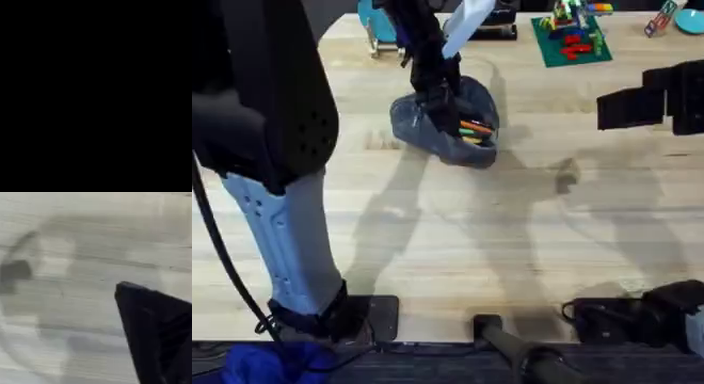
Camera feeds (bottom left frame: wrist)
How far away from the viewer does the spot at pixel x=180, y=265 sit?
approximately 42.4 centimeters
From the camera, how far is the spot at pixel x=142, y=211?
approximately 40.6 centimeters
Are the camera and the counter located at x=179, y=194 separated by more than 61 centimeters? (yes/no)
no
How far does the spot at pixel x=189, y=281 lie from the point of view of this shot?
approximately 42.8 centimeters
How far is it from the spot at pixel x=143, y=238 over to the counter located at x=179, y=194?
approximately 6.7 centimeters
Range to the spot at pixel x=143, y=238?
approximately 41.1 centimeters
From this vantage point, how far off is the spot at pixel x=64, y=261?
approximately 39.7 centimeters
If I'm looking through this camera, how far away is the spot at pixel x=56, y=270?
approximately 39.7 centimeters
